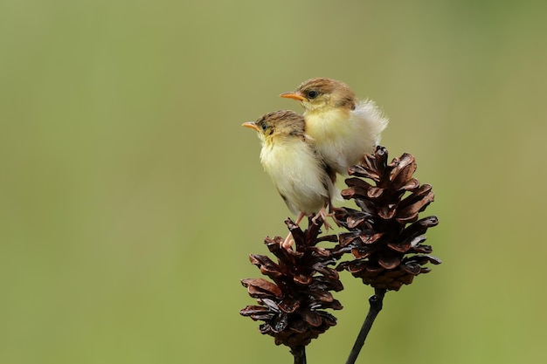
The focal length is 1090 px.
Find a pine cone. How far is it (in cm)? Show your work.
Position in the image: (384, 223)
Endpoints: (383, 147), (386, 289)
Size in the image = √((386 - 383)² + (289 - 147)²) = 142 px
Real size ≈ 5.4 cm
Depth = focal length · real size / size in the image = 1090 · 5.4 / 142 = 41.5 cm
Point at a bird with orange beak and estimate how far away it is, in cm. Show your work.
Position in the image: (338, 121)
Endpoints: (304, 81), (365, 153)
Size in the image = √((365 - 304)² + (153 - 81)²) = 94 px
Real size ≈ 4.0 cm
Depth = focal length · real size / size in the image = 1090 · 4.0 / 94 = 46.4 cm
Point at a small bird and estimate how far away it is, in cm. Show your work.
Position in the image: (294, 164)
Endpoints: (272, 113), (328, 229)
Size in the image = √((328 - 272)² + (229 - 113)²) = 129 px
Real size ≈ 5.4 cm
Depth = focal length · real size / size in the image = 1090 · 5.4 / 129 = 45.6 cm
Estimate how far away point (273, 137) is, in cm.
46.6
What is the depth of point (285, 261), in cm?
41.8
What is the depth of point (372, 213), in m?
0.415
